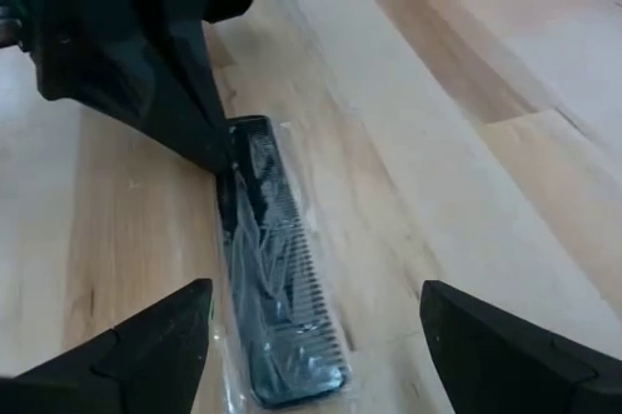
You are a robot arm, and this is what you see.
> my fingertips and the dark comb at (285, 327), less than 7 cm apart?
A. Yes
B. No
A
